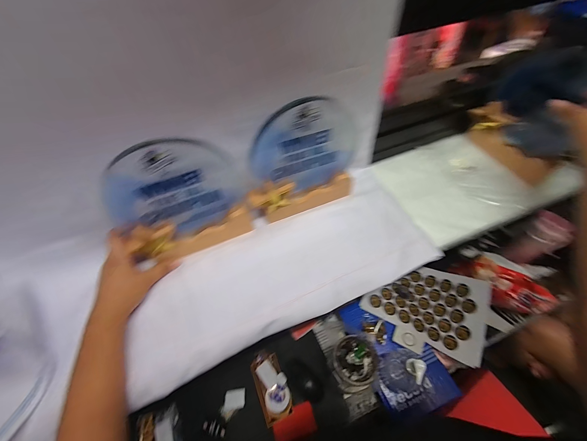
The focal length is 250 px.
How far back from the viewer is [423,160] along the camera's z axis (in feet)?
1.746

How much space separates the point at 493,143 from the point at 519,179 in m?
0.089

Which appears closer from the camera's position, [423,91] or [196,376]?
[196,376]

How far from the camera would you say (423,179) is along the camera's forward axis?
50.7cm

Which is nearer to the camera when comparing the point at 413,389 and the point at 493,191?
the point at 493,191

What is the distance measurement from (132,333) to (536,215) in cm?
92.0

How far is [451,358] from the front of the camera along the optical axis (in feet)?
2.123

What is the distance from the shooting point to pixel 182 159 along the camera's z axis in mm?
326

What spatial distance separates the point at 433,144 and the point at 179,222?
538mm

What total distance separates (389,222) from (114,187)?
42.1 cm

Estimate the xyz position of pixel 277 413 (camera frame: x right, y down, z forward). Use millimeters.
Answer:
(-38, 469, 614)

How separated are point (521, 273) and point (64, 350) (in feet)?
3.160

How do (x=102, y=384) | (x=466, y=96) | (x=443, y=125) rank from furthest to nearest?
(x=443, y=125) > (x=466, y=96) > (x=102, y=384)

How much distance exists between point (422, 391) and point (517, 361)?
29.27 inches

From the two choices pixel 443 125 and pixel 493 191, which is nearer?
pixel 493 191

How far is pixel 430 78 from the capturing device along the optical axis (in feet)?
2.536

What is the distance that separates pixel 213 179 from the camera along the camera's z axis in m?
0.369

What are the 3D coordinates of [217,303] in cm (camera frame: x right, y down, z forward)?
(-11.3, 12.3, 37.2)

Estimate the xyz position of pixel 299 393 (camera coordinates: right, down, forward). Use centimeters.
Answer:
(1.6, 43.7, 63.8)

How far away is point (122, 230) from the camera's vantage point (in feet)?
1.189

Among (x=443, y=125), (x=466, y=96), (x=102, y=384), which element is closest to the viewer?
(x=102, y=384)

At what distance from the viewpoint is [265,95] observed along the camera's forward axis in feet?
1.220

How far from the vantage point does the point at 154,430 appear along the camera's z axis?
0.608 meters
